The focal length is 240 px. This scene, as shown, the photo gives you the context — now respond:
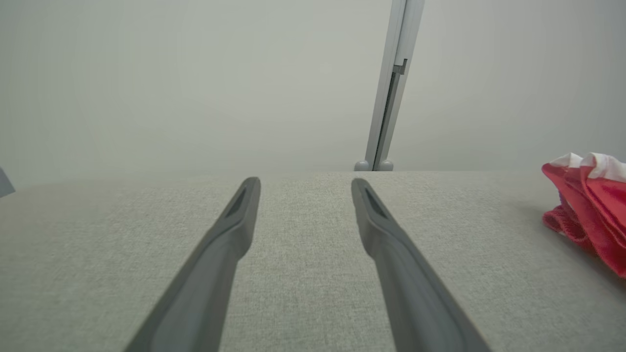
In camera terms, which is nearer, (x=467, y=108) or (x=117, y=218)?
(x=117, y=218)

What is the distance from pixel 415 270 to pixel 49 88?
0.802 m

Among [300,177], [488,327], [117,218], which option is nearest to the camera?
[488,327]

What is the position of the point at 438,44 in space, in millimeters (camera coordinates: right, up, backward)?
(290, 287, -542)

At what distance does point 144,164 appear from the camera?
0.623 metres

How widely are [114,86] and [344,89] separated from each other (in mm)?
525

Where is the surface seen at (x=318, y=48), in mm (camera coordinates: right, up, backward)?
(14, 265, -525)

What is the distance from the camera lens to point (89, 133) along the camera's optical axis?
0.573 m

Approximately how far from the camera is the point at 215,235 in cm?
7.3

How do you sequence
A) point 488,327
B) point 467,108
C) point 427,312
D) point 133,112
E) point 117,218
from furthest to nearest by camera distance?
point 467,108
point 133,112
point 117,218
point 488,327
point 427,312

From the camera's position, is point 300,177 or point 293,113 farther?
point 293,113

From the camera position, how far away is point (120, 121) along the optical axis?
56.4cm

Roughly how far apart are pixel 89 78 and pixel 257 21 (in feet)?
1.307

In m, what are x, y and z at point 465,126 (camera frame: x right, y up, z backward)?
(0.419, 0.116, -0.650)

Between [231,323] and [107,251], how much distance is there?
14.0cm

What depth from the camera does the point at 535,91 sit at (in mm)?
615

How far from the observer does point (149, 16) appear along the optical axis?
0.470 meters

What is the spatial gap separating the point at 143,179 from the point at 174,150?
312mm

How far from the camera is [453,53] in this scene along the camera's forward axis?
0.554 m

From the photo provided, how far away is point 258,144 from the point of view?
622 millimetres

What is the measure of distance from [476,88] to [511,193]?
1.307ft

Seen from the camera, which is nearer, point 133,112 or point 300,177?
point 300,177

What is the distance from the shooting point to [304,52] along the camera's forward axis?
0.527 meters
